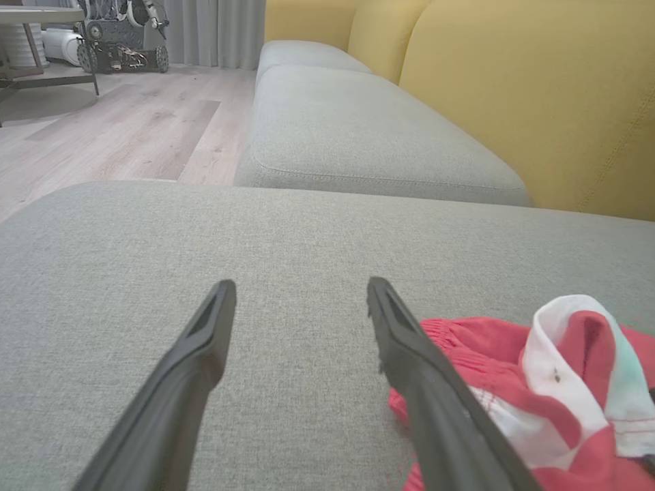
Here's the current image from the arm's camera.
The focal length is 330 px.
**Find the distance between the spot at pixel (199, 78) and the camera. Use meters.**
2.720

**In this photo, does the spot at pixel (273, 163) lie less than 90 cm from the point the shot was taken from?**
yes

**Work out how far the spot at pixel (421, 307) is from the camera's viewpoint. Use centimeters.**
25.8

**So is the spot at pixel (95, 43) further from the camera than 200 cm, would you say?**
yes

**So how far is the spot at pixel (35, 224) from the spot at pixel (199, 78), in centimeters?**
288.4

